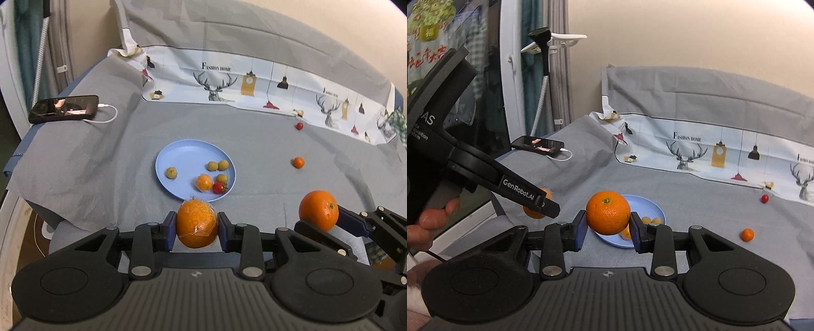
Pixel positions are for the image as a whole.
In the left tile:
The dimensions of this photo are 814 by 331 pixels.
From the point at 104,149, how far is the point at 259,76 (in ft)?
2.250

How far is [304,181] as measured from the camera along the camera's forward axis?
1.679ft

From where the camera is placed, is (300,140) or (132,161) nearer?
(132,161)

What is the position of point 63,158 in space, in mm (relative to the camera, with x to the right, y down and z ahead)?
(-224, -19, 255)

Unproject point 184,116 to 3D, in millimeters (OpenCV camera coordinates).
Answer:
(-45, -179, 619)

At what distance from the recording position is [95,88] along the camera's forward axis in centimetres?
38.1

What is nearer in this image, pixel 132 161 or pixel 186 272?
pixel 186 272

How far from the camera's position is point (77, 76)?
2.717 ft

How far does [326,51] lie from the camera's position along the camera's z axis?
2.022ft

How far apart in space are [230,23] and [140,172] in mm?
653

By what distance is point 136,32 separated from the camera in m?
0.566

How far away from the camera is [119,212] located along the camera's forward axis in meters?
0.366

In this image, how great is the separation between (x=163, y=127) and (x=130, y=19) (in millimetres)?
481

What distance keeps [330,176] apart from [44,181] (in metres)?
0.765

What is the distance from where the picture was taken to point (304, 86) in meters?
0.727

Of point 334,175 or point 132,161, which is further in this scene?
point 334,175

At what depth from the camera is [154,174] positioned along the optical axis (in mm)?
439
